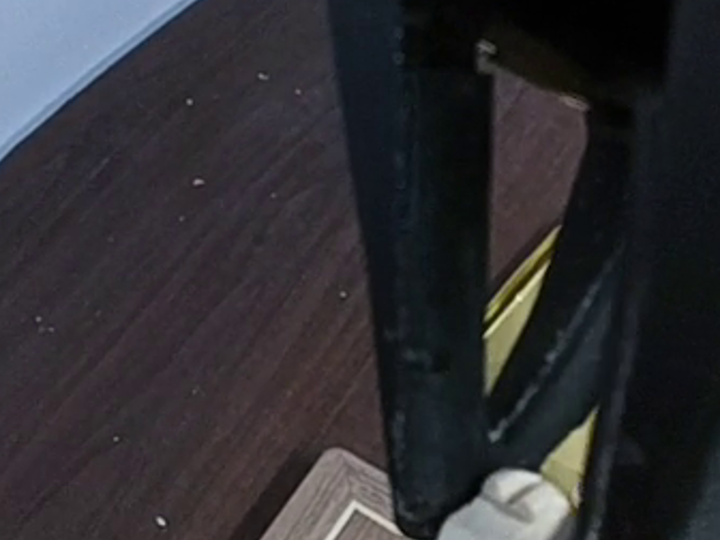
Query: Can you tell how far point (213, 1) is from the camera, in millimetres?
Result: Approximately 609 mm
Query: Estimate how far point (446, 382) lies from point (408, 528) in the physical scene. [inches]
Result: Approximately 0.8 in
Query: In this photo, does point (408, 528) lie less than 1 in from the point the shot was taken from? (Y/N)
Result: N
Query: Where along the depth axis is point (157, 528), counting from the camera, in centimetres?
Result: Approximately 33.2 cm
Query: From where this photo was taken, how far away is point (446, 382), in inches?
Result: Approximately 3.0 in
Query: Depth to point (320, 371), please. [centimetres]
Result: Approximately 38.0 cm
